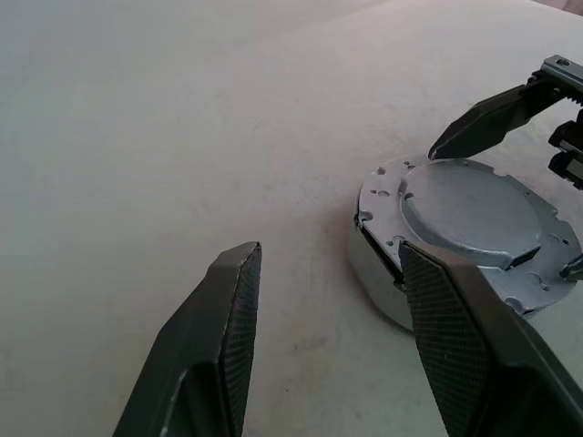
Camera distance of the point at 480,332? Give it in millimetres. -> 61 millimetres
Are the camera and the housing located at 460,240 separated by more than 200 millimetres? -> no
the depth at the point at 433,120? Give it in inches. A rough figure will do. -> 11 inches
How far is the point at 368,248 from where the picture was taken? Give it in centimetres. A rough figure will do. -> 15 centimetres
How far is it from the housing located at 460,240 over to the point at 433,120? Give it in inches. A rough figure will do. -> 7 inches
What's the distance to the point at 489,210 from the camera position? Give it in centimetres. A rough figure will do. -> 16 centimetres
